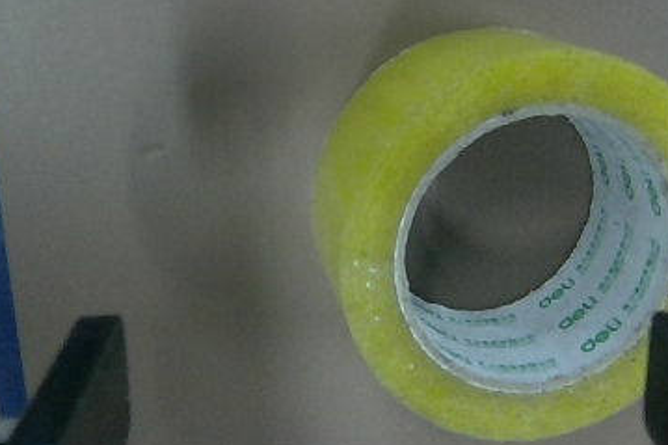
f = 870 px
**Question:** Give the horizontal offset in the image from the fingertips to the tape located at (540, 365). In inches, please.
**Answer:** I'd say 2.0 inches to the right.

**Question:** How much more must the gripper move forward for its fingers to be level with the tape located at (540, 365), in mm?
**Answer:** I'd say 87 millimeters.

